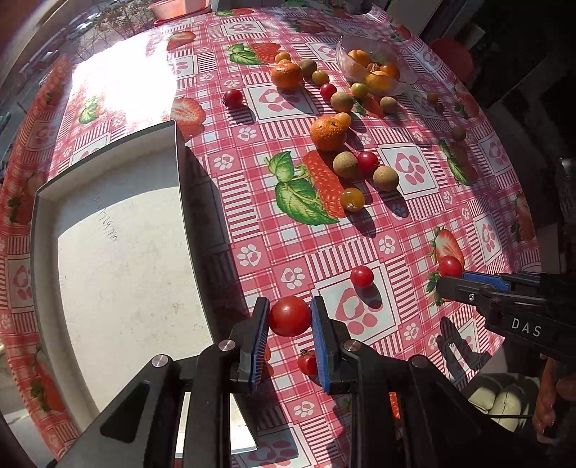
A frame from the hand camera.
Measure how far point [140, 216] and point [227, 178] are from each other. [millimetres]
Point [227, 178] lies at a distance from point [140, 216] of about 90 mm.
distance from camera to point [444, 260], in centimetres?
In this image, the depth of point [444, 260] is roughly 19 cm.
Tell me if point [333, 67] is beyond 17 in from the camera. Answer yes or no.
No
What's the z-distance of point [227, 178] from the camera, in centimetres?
Measured from the camera, point [227, 178] is 19 cm away.
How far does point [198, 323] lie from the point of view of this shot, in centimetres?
Point [198, 323] sits 16 cm from the camera.
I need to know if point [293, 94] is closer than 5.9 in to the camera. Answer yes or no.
No
